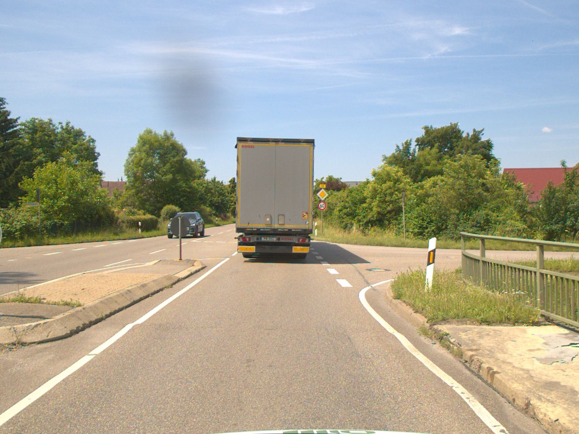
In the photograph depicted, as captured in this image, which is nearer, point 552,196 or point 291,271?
point 291,271

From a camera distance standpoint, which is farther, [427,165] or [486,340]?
[427,165]

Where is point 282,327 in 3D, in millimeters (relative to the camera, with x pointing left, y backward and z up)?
(98, -7993, -1435)

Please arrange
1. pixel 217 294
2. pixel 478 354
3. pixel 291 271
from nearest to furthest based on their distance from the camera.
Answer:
pixel 478 354
pixel 217 294
pixel 291 271

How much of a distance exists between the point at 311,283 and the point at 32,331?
7537 millimetres

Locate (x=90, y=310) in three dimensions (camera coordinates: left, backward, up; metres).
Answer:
(2.77, -8.20, -1.25)

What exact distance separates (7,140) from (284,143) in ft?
179

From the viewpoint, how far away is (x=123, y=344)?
679 cm

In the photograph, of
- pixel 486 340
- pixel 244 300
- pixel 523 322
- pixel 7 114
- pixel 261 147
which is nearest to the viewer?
pixel 486 340

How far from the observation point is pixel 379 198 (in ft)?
139

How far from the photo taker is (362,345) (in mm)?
6922

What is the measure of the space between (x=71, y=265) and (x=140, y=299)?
324 inches

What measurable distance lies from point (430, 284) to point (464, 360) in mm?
3357

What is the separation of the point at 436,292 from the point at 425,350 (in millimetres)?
2892

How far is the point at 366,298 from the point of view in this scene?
11.1m

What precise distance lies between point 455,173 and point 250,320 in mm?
29635

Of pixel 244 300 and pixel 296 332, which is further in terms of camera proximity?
pixel 244 300

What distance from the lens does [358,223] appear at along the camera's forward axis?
4432 centimetres

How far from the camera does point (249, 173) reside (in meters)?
18.7

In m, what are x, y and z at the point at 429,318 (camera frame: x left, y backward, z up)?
(-1.89, -7.85, -1.31)

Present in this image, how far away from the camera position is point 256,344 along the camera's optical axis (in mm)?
6969

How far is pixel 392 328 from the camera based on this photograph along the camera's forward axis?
7.97 metres

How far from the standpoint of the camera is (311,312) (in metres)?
9.42
